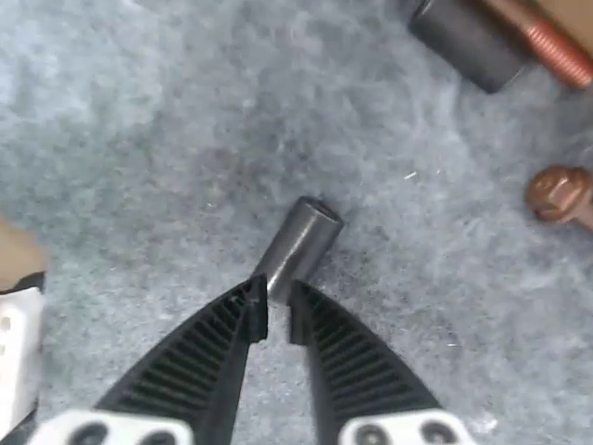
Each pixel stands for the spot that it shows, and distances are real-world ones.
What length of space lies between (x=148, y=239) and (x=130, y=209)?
0.042ft

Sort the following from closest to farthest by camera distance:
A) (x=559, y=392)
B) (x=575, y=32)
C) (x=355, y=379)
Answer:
(x=355, y=379) < (x=575, y=32) < (x=559, y=392)

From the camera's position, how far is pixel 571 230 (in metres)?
0.15

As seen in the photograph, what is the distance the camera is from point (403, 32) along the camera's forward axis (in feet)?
0.46

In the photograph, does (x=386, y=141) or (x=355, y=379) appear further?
(x=386, y=141)

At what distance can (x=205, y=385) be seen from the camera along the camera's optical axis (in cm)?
8.7

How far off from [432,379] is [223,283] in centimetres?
8.7

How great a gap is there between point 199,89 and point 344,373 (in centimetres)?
10.8

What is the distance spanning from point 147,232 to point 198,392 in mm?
87

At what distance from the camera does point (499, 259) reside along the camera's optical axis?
0.493 ft

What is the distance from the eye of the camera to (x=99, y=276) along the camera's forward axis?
0.528ft

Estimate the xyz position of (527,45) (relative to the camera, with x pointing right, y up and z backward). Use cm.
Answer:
(7.1, 5.6, -13.3)

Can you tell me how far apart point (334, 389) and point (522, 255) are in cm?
9.9

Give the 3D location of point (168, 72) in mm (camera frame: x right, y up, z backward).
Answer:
(-48, 53, -148)

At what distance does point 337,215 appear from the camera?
0.15 m

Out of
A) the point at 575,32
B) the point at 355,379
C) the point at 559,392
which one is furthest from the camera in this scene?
the point at 559,392

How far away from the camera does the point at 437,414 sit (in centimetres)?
7.8

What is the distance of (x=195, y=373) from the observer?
90 millimetres

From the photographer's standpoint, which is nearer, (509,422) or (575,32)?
(575,32)

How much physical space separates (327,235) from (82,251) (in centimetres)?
9.5

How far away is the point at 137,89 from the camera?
0.15 metres

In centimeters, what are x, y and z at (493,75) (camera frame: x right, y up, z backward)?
(6.0, 4.7, -13.3)

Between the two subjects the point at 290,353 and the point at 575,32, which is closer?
the point at 575,32
